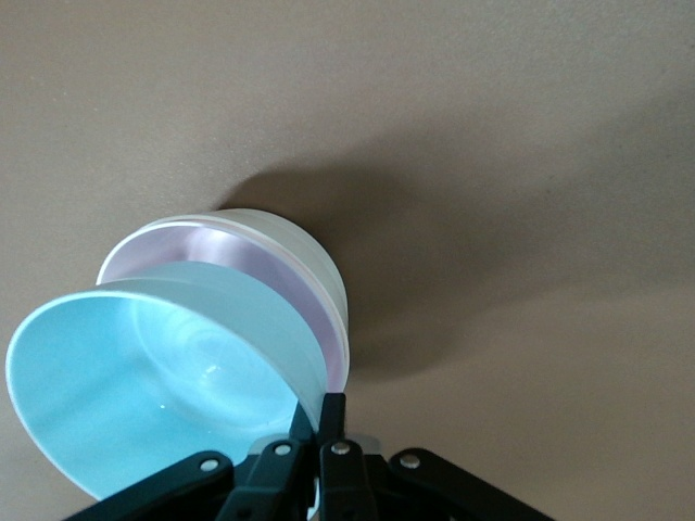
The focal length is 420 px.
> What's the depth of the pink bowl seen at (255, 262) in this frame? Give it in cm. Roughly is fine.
Maybe 18 cm.
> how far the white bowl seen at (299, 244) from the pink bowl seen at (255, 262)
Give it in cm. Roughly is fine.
Looks like 2 cm.
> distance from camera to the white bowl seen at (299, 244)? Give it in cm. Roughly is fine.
Close to 19 cm.
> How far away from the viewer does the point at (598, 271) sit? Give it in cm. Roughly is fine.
Roughly 19 cm.
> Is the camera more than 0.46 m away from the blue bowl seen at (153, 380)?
No
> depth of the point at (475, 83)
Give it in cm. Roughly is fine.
I'd estimate 17 cm.
